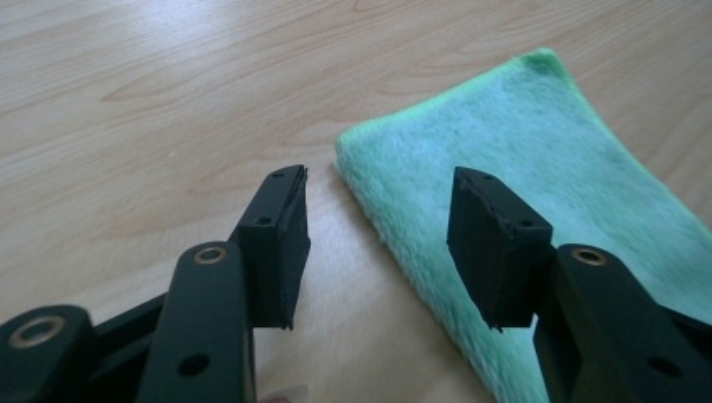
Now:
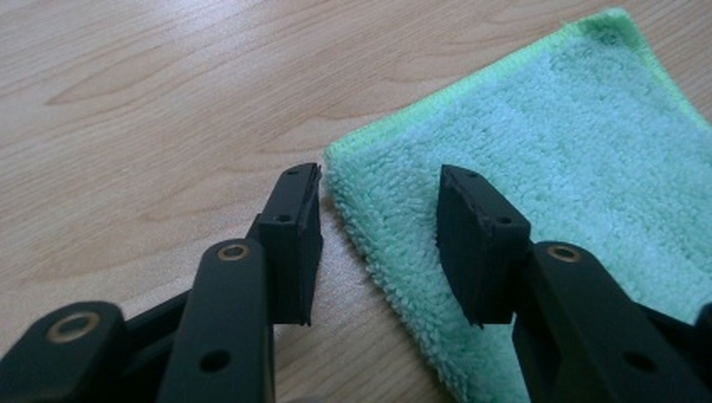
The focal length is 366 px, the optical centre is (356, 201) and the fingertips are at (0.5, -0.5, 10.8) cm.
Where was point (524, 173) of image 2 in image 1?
[485, 165]
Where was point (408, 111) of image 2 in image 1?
[398, 117]
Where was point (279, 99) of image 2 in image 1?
[295, 104]
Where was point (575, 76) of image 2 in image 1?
[519, 95]
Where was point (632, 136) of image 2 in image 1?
[560, 140]
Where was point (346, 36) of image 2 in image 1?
[347, 57]
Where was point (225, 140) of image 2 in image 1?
[253, 134]
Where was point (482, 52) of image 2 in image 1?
[452, 75]
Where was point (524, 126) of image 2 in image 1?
[484, 131]
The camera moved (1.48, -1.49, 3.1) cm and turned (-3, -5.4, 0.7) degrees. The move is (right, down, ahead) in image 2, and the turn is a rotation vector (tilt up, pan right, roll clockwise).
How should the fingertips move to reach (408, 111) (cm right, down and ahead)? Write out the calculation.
Same point in image 1: (398, 117)
Lens distortion: small
Without the rotation = (398, 117) rotated by (3, 5.4, -0.7) degrees = (433, 94)
Disparity in x = 433 - 408 = 25 px
Pixels from centre = 433 - 356 = 77 px
Depth = (focal length · move right - pixels from centre · move ahead) / disparity = (366 · 1.48 - 77 · 3.1) / 25 = (541.68 - 238.7) / 25 = 302.98 / 25 = 12.1 cm
Right of the camera = (x - centre x) · depth / focal length = (408 - 356) · 12.1 / 366 = 1.7 cm
Down from the camera = (y - centre y) · depth / focal length = (111 - 201) · 12.1 / 366 = -3.0 cm
From the fingertips = (right, down, depth) - fingertips = (1.7, -3.0, 12.1) - (0.5, -0.5, 10.8) = (1.2, -2.5, 1.3) cm
Between the fingers? no
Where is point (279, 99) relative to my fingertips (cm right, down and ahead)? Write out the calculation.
Same point in image 1: (295, 104)
Lens distortion: small
Without the rotation = (295, 104) rotated by (3, 5.4, -0.7) degrees = (328, 85)
Disparity in x = 328 - 279 = 49 px
Pixels from centre = 328 - 356 = -28 px
Depth = (focal length · move right - pixels from centre · move ahead) / disparity = (366 · 1.48 - (-28) · 3.1) / 49 = (541.68 - (-86.8)) / 49 = 628.48 / 49 = 12.8 cm
Right of the camera = (x - centre x) · depth / focal length = (279 - 356) · 12.8 / 366 = -2.7 cm
Down from the camera = (y - centre y) · depth / focal length = (99 - 201) · 12.8 / 366 = -3.6 cm
From the fingertips = (right, down, depth) - fingertips = (-2.7, -3.6, 12.8) - (0.5, -0.5, 10.8) = (-3.2, -3.1, 2.0) cm
Between the fingers? no
